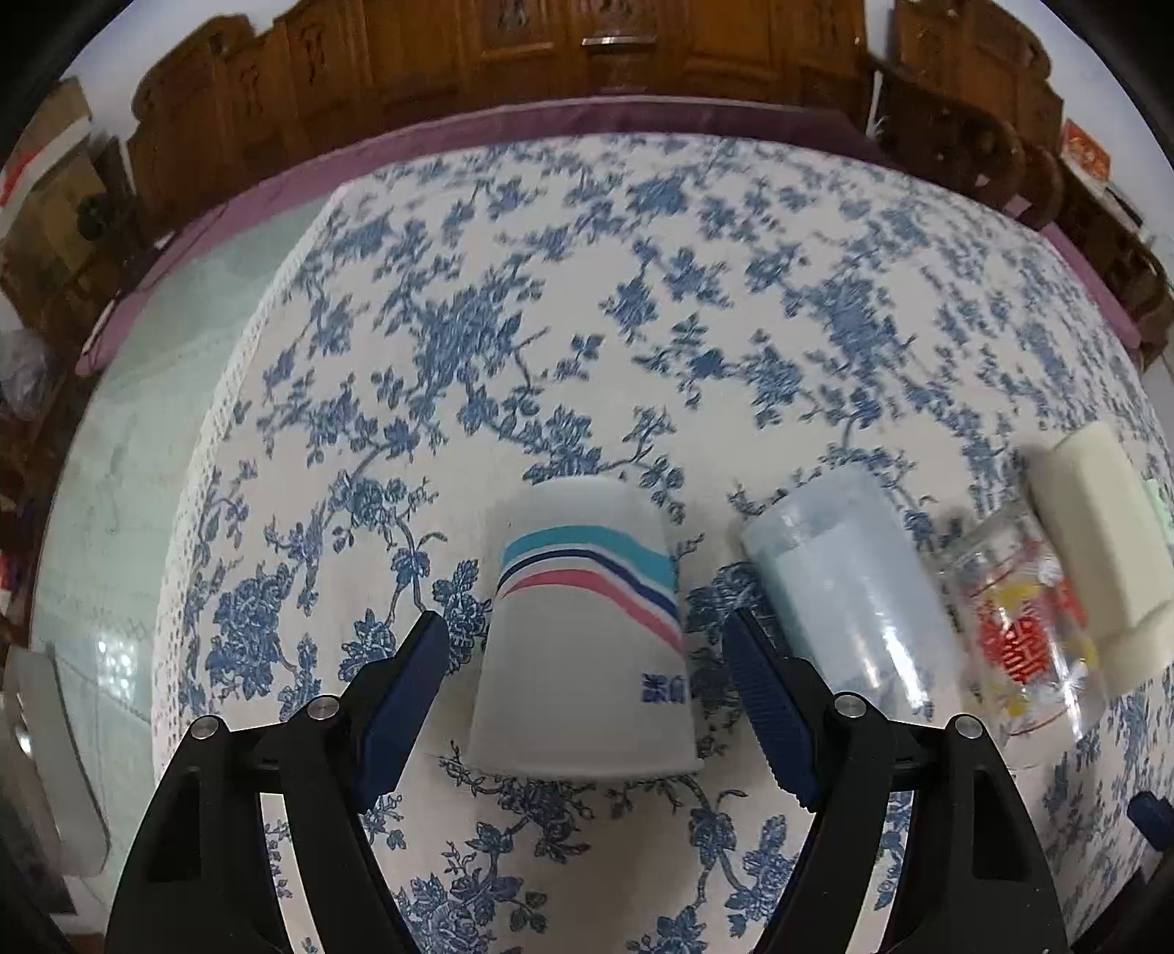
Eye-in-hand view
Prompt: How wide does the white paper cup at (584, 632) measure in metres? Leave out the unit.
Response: 0.056

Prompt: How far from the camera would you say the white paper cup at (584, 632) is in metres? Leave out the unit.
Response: 0.111

